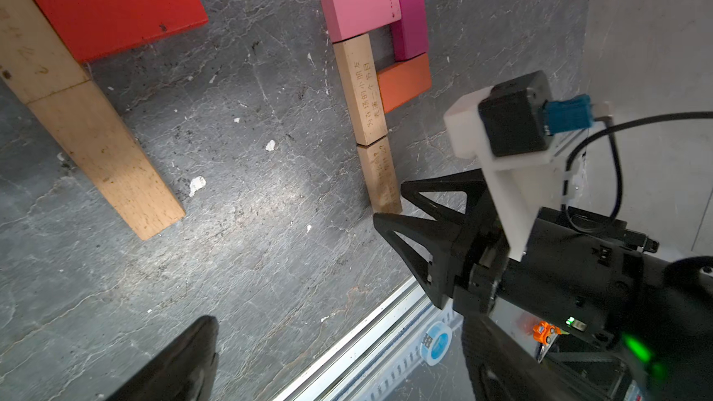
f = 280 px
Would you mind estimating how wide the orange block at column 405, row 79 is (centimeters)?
3.1 cm
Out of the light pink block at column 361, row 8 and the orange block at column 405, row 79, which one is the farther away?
the orange block
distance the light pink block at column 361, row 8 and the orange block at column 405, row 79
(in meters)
0.065 m
